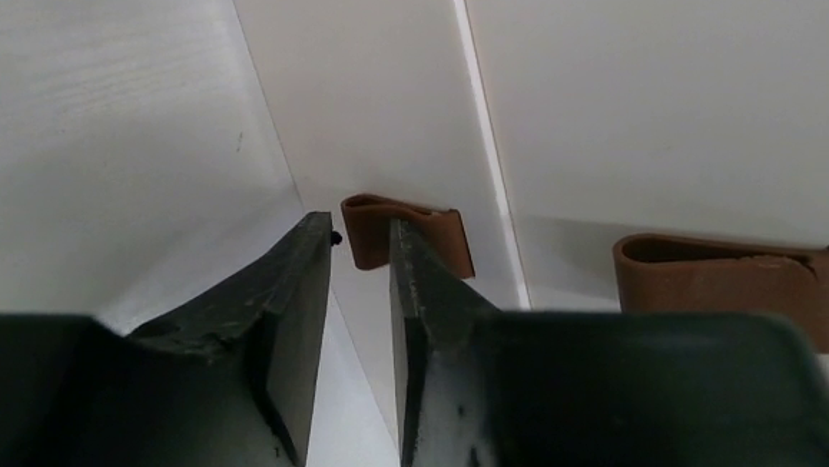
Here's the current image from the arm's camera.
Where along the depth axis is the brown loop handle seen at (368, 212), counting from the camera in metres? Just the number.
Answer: 0.148
